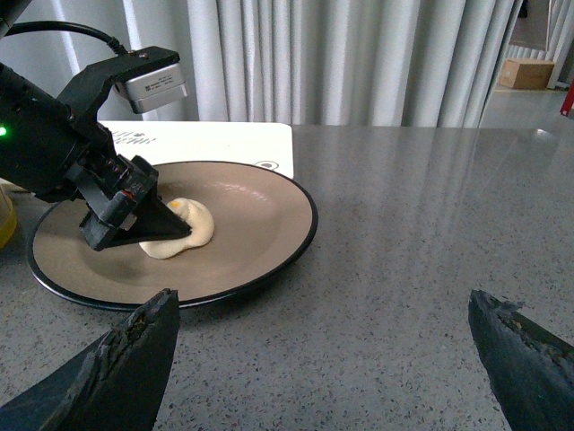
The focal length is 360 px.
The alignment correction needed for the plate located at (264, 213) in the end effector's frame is 3.1 cm left and 9.3 cm down.
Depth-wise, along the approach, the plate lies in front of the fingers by 21.8 cm.
